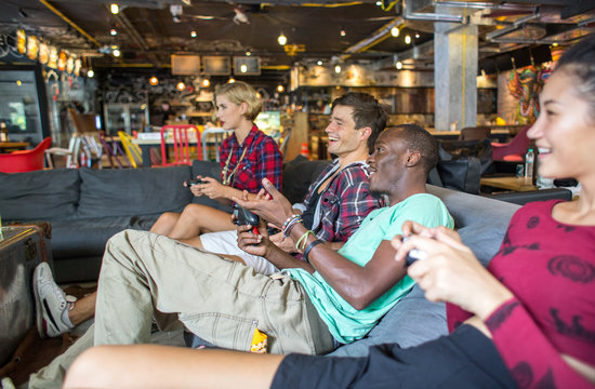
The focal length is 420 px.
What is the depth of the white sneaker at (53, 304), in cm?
219.9
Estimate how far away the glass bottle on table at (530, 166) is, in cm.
359.0
